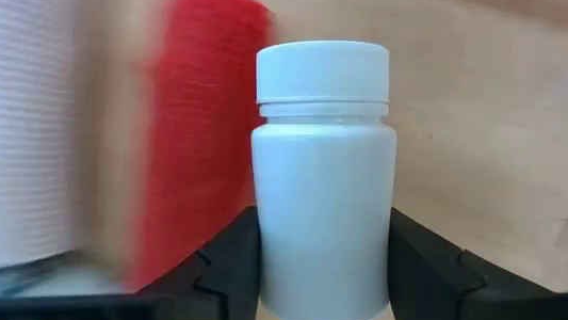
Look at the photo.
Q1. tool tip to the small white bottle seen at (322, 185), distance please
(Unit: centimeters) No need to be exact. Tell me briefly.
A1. 3 cm away.

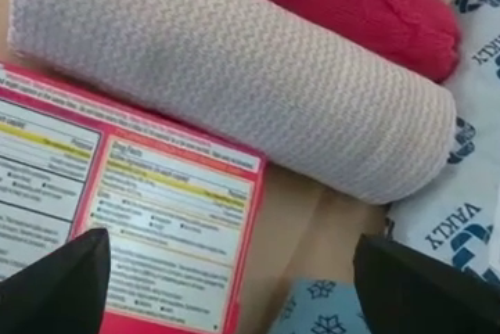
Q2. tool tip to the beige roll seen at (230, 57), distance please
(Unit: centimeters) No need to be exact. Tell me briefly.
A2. 6 cm away.

